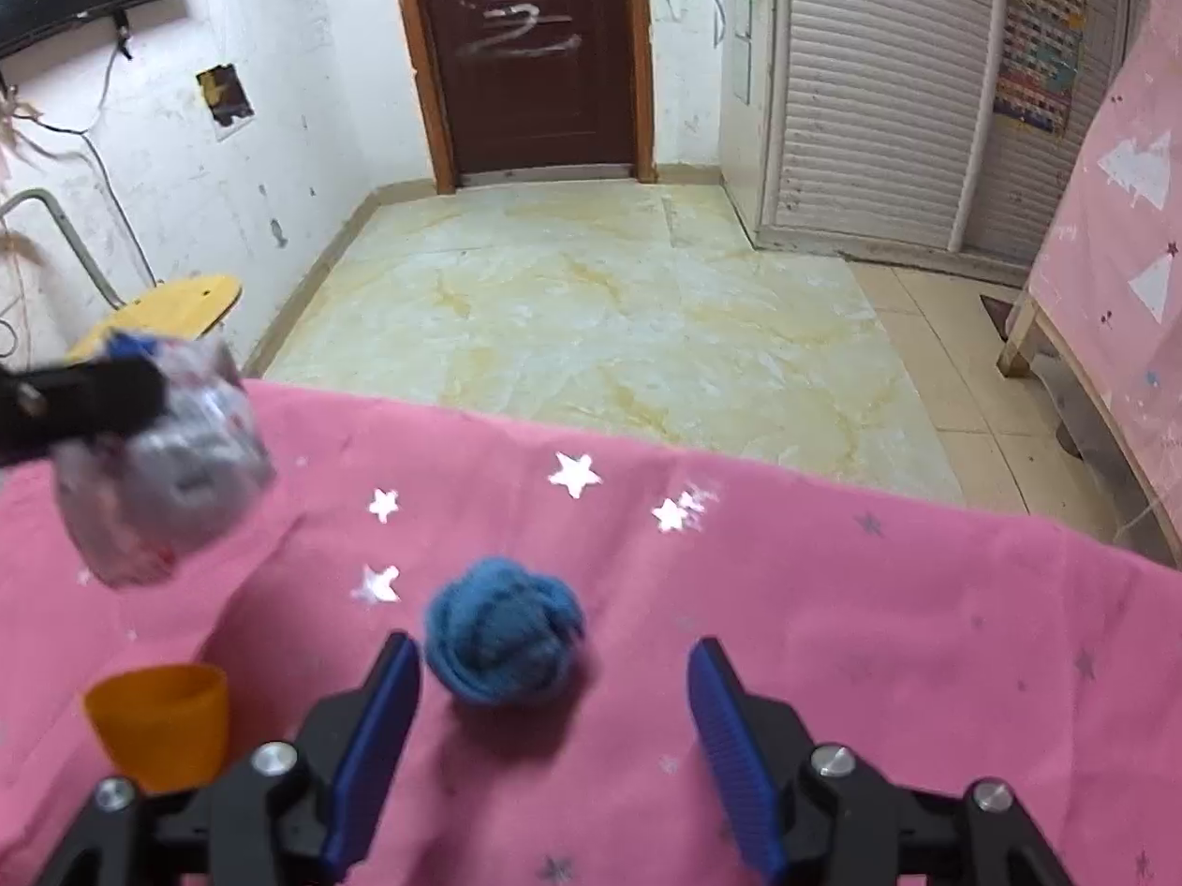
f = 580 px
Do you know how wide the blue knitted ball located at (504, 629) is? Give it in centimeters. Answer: Approximately 3.5 cm
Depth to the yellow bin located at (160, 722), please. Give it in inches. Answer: Approximately 4.1 in
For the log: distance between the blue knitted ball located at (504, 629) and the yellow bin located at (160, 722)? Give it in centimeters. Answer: Approximately 8.5 cm
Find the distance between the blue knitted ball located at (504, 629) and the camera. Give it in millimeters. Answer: Approximately 122 mm
